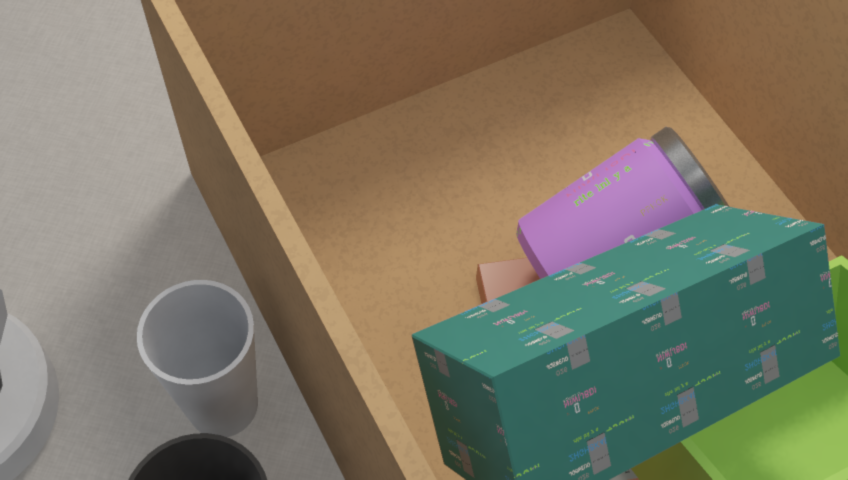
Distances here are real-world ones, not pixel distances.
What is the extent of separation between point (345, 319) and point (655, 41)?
48.5 cm

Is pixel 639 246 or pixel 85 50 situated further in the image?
pixel 85 50

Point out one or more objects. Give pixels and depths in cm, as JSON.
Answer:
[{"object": "cup", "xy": [203, 347], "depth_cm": 67.0}]

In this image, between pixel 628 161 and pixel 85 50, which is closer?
pixel 628 161

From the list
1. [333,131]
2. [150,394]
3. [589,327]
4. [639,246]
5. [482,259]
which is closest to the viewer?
[589,327]

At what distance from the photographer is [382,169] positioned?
2.596ft

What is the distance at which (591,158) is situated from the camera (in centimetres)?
80.1

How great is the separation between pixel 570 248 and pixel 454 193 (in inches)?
6.52

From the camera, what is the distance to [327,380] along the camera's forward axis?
55.2cm

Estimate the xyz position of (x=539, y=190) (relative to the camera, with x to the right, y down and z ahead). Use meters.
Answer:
(0.087, -0.037, 0.785)

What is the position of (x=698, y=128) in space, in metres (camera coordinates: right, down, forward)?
(0.215, -0.087, 0.819)

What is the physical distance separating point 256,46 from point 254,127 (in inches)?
3.27

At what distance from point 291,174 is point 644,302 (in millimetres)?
385

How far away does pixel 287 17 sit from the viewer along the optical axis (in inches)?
27.06

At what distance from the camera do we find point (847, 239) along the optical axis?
0.743m

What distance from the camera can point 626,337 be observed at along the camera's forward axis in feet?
1.502

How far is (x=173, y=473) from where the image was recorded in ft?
2.006

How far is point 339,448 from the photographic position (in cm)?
62.8
